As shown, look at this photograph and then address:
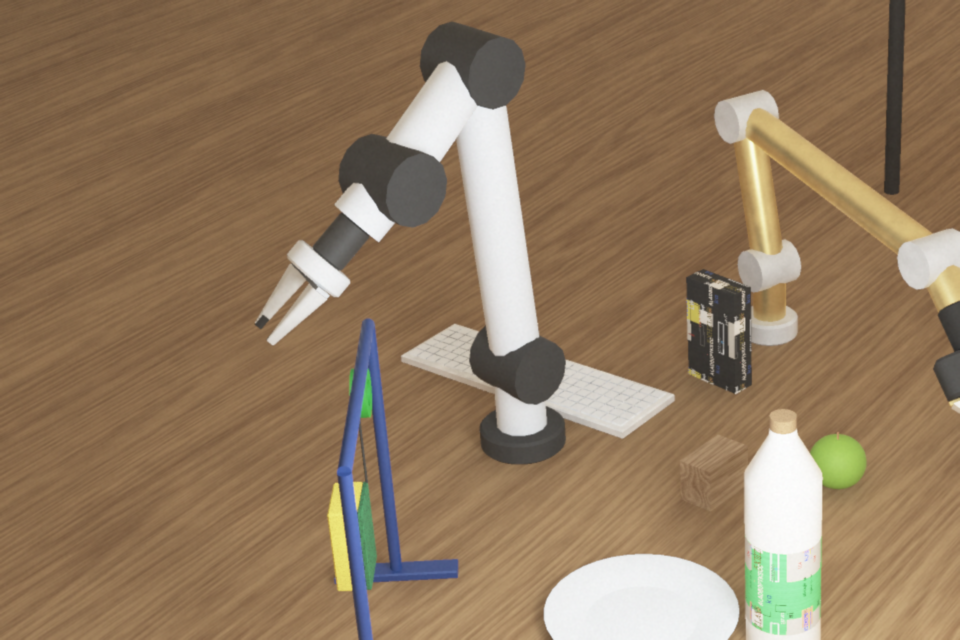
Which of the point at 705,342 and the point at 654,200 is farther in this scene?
the point at 654,200

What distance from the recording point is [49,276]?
3273 millimetres

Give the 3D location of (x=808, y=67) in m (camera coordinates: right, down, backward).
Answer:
(0.718, -0.552, -3.958)

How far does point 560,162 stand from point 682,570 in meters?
1.43

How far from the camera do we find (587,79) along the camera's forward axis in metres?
4.00

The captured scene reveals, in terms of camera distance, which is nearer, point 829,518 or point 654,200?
point 829,518

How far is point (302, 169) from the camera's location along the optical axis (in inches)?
143.53

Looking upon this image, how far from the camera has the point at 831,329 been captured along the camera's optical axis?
286.7 cm

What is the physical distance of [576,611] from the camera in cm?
224.0

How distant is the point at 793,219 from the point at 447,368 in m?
0.79

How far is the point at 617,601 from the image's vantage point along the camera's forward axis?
7.413 feet

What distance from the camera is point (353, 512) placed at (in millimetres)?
1900

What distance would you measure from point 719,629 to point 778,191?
1365 mm

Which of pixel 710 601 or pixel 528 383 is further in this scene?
pixel 528 383

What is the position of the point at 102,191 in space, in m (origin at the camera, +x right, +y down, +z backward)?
(-0.755, -0.257, -3.621)

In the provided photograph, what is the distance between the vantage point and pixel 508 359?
2512 millimetres

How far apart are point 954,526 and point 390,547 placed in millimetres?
734
